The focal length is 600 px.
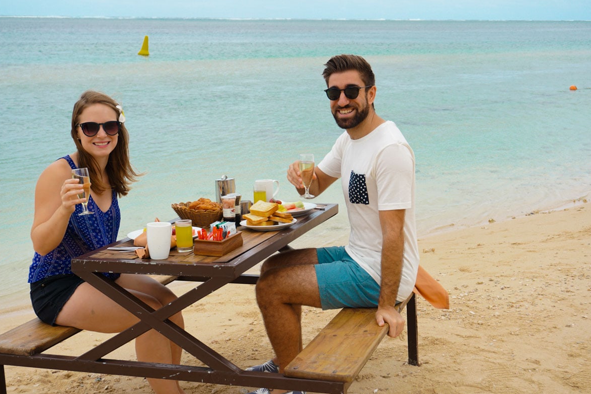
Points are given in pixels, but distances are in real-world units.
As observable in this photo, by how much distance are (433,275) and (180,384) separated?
252 centimetres

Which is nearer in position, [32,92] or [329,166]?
[329,166]

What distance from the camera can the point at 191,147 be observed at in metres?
13.1

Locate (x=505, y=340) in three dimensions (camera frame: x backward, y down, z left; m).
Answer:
(-3.86, 0.92, -1.35)

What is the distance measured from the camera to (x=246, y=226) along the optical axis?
3132 mm

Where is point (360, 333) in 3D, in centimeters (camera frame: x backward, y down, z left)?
(-268, 61, -29)

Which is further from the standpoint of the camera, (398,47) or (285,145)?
(398,47)

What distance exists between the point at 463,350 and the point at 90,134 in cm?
255

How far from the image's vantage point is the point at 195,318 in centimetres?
471

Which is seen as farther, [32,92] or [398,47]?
[398,47]

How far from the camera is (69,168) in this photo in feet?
9.94

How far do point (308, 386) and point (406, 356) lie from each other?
1.62 m

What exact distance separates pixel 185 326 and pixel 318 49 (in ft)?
158

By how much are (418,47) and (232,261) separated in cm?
5392

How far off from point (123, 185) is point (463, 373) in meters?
2.22

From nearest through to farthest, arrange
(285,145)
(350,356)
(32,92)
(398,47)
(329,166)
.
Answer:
(350,356) < (329,166) < (285,145) < (32,92) < (398,47)

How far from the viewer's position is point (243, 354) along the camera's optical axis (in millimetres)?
4003

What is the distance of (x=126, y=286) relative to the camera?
3.16m

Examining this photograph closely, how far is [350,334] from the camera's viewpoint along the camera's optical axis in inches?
105

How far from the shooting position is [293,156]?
475 inches

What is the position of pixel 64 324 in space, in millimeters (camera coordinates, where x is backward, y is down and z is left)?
(-2913, 616, 1119)

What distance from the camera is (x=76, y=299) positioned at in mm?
2909

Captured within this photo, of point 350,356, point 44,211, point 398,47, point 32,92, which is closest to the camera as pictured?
point 350,356
